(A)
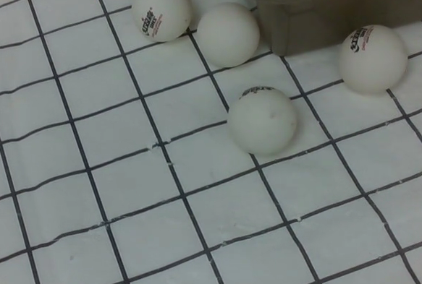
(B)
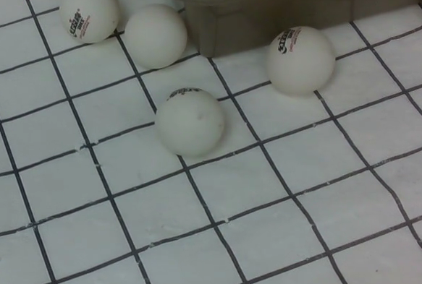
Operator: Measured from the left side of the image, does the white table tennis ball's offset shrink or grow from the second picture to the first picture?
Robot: Grow
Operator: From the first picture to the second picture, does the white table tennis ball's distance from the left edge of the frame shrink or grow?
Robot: Shrink
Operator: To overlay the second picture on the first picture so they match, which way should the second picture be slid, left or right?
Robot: Right
